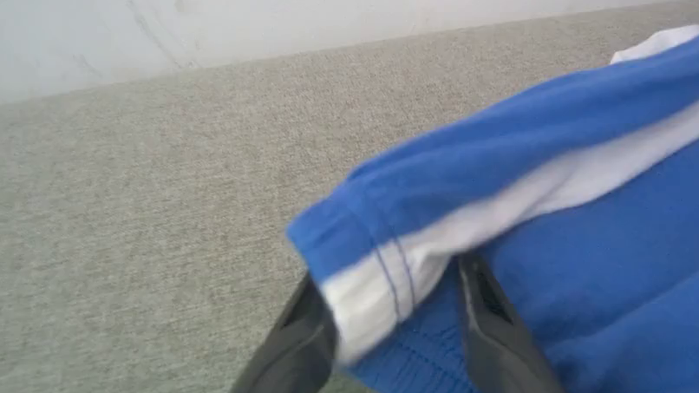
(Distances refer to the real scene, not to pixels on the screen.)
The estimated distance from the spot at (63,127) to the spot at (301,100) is 0.12 m.
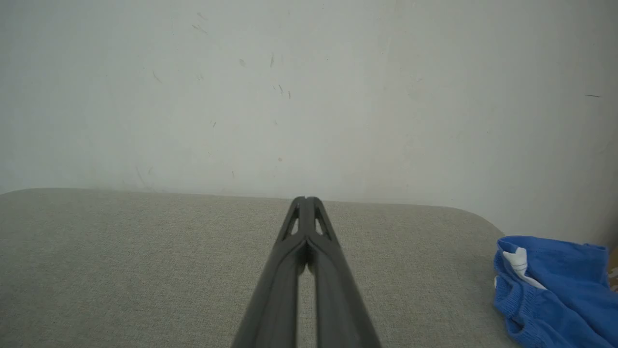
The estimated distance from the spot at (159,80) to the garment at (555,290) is 0.74 m.
